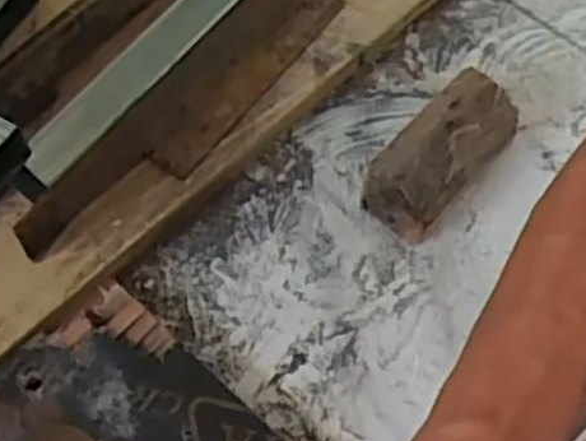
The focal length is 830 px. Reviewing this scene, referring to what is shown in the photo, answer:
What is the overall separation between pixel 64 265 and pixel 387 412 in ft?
0.662

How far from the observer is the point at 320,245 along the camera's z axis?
1.661 feet

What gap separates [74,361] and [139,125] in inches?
5.68

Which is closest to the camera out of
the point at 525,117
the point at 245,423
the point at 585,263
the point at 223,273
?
the point at 585,263

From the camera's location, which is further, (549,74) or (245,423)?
(549,74)

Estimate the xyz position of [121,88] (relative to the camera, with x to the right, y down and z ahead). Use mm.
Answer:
(-97, -75, 473)

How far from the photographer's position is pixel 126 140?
0.494m

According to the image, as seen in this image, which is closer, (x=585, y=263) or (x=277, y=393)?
(x=585, y=263)

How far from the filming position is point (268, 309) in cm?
48.4

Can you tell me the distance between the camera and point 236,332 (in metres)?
0.476

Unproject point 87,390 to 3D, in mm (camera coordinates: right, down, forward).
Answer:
(-110, 91, 443)

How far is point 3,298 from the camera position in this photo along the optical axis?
461mm

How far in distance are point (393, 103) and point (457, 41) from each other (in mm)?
75

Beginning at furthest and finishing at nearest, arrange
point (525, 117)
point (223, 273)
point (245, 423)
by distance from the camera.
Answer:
point (525, 117)
point (223, 273)
point (245, 423)

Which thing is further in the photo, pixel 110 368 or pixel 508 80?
pixel 508 80

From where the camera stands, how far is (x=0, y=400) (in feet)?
1.447

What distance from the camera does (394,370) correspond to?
0.467 m

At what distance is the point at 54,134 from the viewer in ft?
1.479

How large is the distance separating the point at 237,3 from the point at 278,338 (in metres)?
0.211

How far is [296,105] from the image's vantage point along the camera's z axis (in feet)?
1.770

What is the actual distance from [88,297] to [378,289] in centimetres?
16.9

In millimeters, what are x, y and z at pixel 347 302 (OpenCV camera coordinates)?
(32, 49, 487)

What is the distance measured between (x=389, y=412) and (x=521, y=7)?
0.324m
